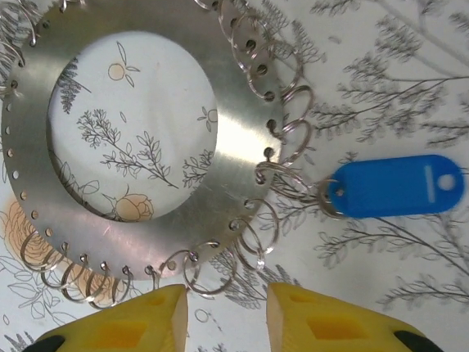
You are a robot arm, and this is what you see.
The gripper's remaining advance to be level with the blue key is 3.7 cm.
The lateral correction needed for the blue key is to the right.
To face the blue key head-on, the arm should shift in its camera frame up.
